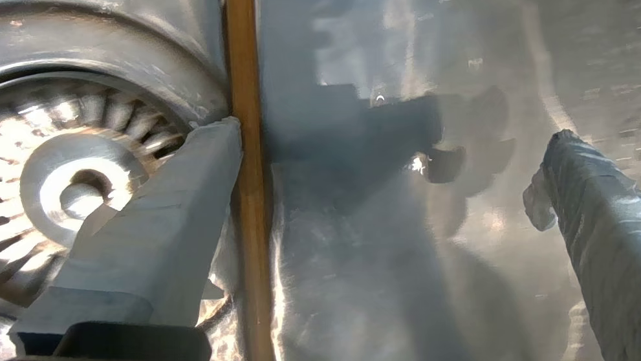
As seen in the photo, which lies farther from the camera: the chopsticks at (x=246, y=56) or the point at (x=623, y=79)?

The point at (x=623, y=79) is deeper.

